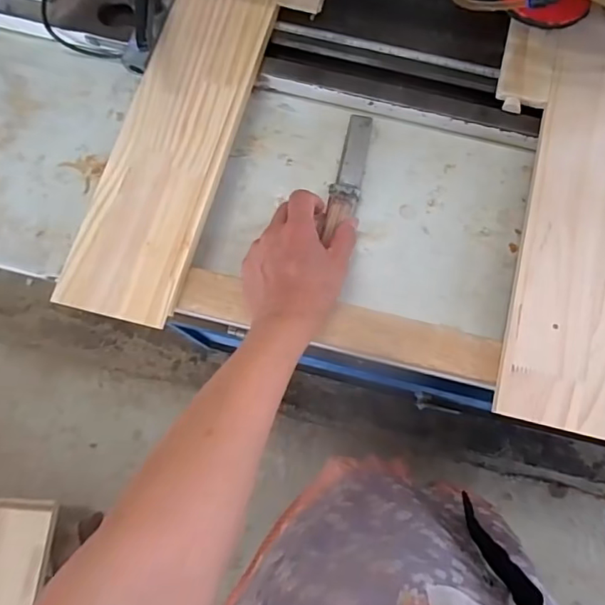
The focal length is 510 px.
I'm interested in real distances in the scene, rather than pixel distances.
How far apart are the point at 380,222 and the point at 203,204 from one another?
0.166 m

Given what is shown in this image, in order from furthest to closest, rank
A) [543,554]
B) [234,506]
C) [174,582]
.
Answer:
1. [543,554]
2. [234,506]
3. [174,582]

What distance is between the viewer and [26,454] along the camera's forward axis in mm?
1277

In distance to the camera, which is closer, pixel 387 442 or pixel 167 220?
pixel 167 220

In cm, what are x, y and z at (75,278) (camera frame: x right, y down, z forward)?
(-19.0, -2.4, 47.9)

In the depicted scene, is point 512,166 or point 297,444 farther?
point 297,444

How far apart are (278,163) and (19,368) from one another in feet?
3.386

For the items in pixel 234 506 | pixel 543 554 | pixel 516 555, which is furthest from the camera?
pixel 543 554

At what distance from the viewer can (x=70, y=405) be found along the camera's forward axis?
50.21 inches

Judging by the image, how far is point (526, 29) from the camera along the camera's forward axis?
0.465 meters

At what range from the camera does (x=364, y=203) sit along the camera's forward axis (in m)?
0.495

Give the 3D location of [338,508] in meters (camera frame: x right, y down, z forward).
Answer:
(0.047, 0.236, 0.633)

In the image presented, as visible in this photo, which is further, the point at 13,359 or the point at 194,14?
the point at 13,359

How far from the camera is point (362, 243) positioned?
487 mm

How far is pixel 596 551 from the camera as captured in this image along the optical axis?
3.795 feet

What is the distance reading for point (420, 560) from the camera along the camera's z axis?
0.428 m

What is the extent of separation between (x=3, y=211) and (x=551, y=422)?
54.2 centimetres

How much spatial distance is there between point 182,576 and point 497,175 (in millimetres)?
420

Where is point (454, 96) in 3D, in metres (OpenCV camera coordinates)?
(0.153, -0.209, 0.481)

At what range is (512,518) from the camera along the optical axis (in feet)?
3.858

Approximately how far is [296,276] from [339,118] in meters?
0.200

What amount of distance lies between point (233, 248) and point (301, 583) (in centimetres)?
30.3

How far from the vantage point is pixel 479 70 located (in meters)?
0.482
